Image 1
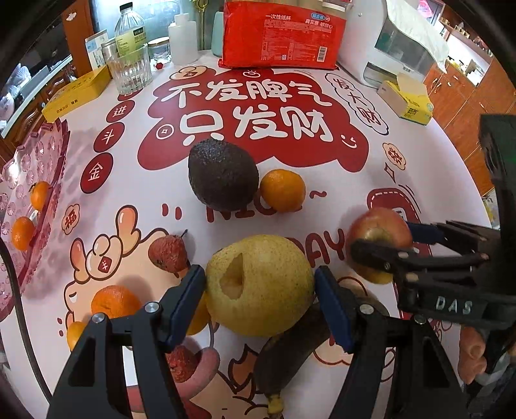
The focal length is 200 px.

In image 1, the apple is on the right.
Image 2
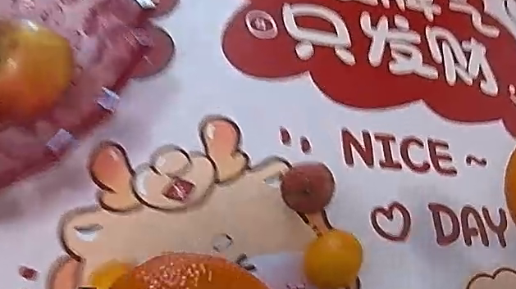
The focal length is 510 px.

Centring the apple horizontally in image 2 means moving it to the right.
